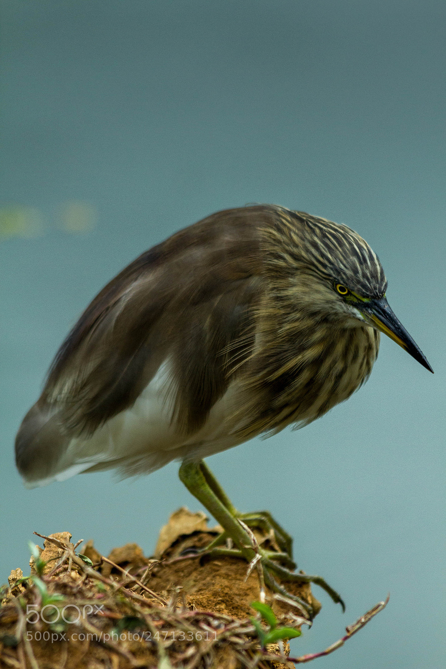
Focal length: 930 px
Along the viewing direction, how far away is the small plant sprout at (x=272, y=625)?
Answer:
490 millimeters
